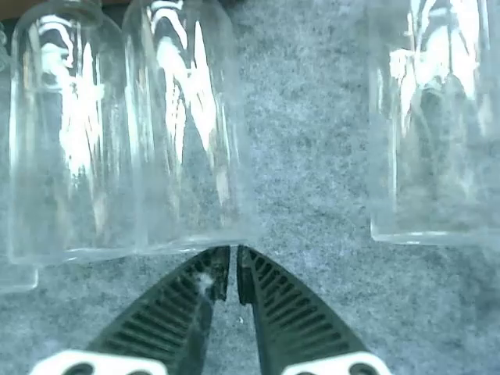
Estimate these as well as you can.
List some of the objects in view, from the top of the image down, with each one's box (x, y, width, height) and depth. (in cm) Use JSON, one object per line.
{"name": "clear glass bottle", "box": [9, 0, 128, 264], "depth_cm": 14.7}
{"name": "clear glass bottle", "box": [370, 0, 130, 245], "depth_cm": 13.9}
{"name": "clear glass bottle", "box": [0, 23, 38, 271], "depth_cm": 14.3}

